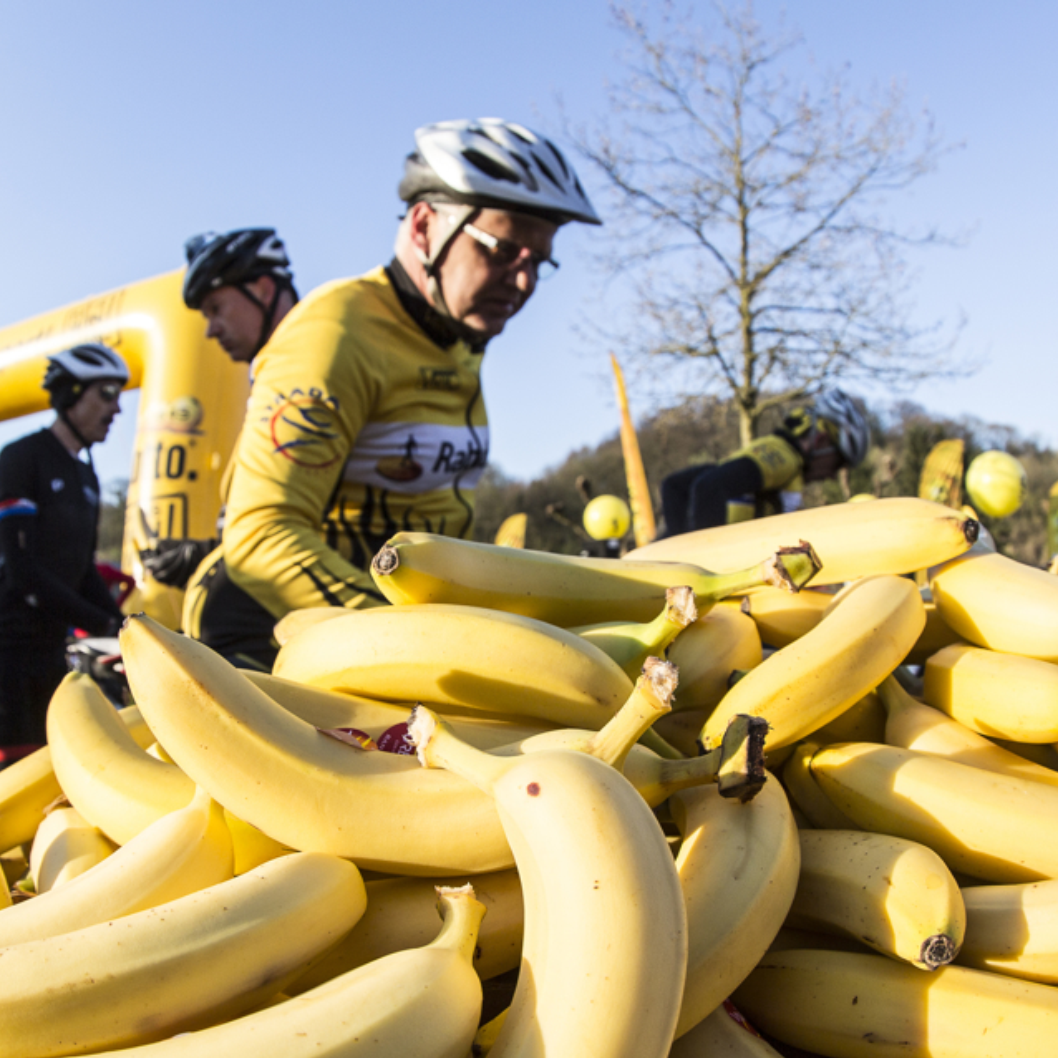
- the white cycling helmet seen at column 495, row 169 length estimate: 0.3 metres
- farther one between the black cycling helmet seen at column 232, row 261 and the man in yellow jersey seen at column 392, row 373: The black cycling helmet
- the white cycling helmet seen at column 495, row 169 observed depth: 2.0 metres
